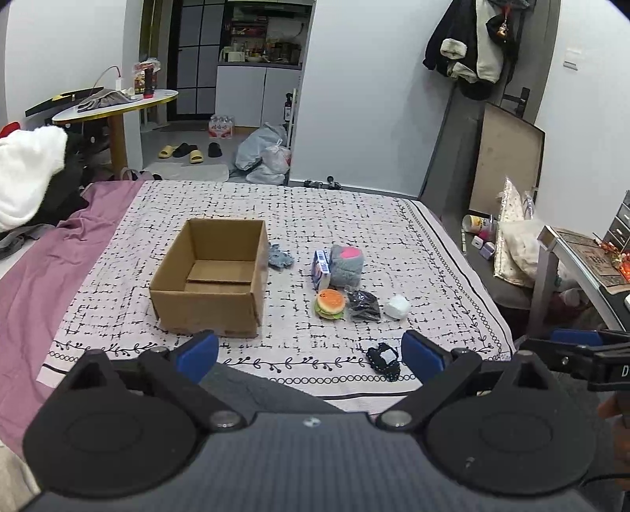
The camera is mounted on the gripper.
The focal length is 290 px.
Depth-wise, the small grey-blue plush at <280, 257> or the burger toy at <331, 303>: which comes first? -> Going with the burger toy.
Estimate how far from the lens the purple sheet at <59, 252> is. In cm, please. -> 51.1 cm, roughly.
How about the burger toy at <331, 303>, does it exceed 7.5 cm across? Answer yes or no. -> no
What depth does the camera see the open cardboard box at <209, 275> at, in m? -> Around 0.530 m.
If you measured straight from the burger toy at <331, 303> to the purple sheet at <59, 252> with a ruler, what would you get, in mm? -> About 645 mm.
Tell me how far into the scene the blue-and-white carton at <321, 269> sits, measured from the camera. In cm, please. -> 52.4 cm, roughly.
